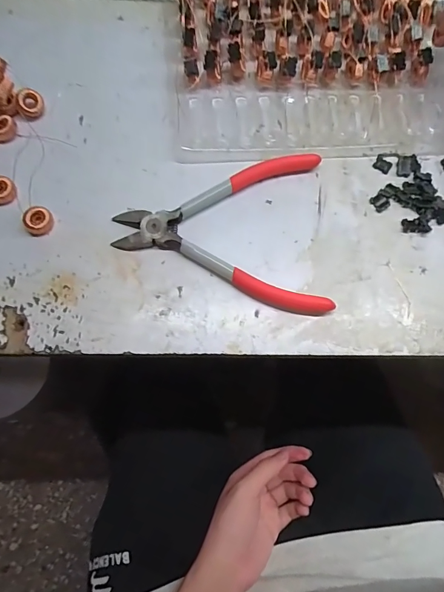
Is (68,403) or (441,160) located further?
(68,403)

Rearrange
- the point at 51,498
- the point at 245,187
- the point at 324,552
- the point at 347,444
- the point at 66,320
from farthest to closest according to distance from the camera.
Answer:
the point at 51,498
the point at 347,444
the point at 324,552
the point at 245,187
the point at 66,320

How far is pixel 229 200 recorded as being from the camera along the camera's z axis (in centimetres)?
27.4

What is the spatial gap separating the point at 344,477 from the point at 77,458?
0.82 meters

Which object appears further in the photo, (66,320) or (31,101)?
(31,101)

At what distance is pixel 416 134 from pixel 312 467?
344 millimetres

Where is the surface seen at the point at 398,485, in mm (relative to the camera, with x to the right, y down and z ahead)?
(180, 193, 385)

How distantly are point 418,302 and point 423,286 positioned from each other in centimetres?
1.3

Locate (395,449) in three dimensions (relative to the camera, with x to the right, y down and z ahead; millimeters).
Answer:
(185, 163, 404)

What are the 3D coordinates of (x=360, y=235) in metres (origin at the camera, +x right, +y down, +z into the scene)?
(0.099, -0.043, 0.275)

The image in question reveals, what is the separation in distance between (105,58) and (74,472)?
99.9 centimetres

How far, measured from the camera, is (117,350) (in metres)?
0.24

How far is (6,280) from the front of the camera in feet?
0.82

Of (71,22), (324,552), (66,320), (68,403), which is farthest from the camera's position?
(68,403)

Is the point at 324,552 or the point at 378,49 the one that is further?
the point at 324,552

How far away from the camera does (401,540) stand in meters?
0.36

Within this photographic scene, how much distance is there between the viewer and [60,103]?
0.29m

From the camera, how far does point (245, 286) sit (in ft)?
0.82

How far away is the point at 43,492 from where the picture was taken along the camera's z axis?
34.05 inches

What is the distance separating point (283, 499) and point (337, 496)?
5.7 centimetres

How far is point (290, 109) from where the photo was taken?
0.986 feet

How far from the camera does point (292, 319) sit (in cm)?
25.5

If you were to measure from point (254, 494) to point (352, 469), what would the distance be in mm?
122
